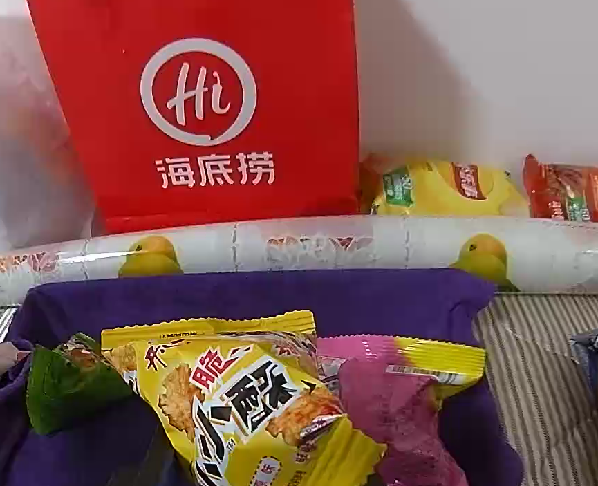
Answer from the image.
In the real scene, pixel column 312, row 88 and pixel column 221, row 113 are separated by 66 mm, point to point.
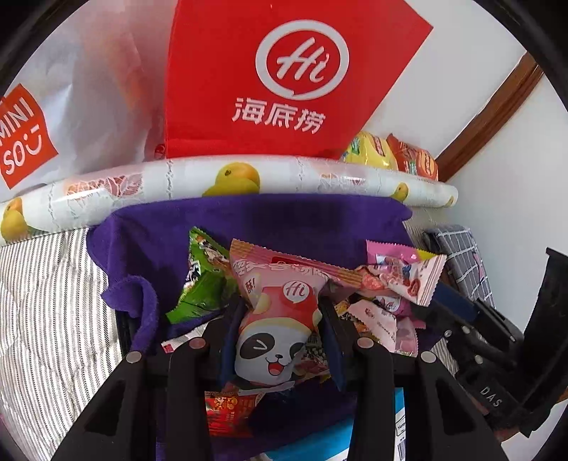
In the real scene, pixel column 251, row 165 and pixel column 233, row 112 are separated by 58 mm, point to point.
